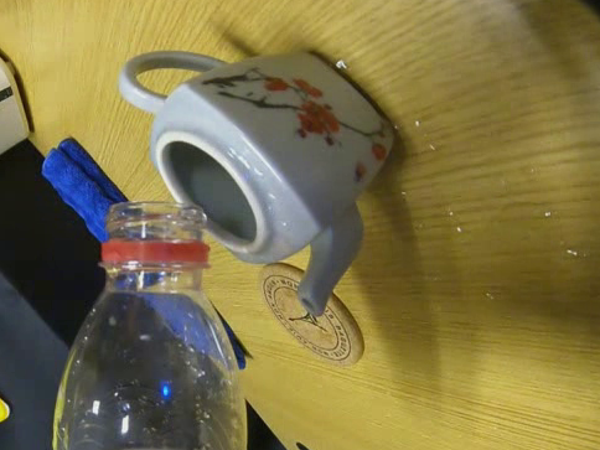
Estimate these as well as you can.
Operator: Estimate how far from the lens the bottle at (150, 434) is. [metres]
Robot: 0.079m
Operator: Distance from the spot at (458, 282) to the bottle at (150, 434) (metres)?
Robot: 0.142m
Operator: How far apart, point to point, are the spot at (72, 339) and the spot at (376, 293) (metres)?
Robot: 0.486m
